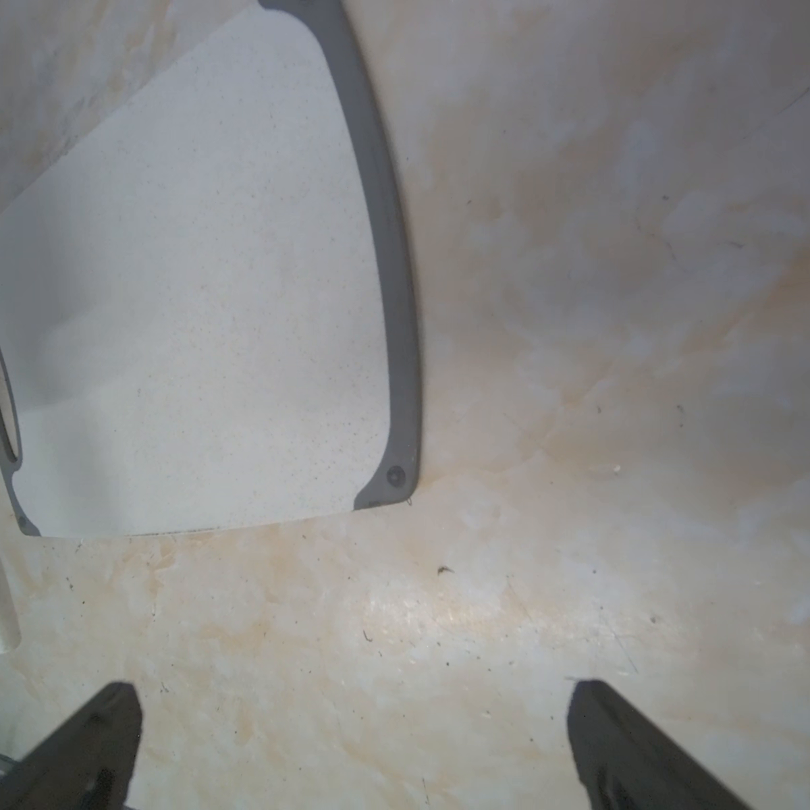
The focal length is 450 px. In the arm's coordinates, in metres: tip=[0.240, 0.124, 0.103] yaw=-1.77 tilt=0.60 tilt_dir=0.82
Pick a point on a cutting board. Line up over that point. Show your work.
Cutting board: at (187, 282)
Spot straight below the gripper: (477, 526)
Gap right in the picture: about -0.148 m
Gap up in the picture: about 0.091 m
Picture right, in the arm's axes = (cos(yaw), sin(yaw)) = (cos(-1.77), sin(-1.77)) = (-0.198, -0.980)
Picture up, in the arm's axes = (-sin(yaw), cos(yaw)) = (0.980, -0.198)
Move = gap right * picture right + gap up * picture up = -0.148 * (-0.198, -0.980) + 0.091 * (0.980, -0.198) = (0.118, 0.127) m
Goal = tip + move = (0.240, 0.124) + (0.118, 0.127) = (0.358, 0.251) m
Length of the move = sqrt(0.118^2 + 0.127^2) = 0.173 m
Already lined up (within 0.02 m)? 0.173 >= 0.02, so no
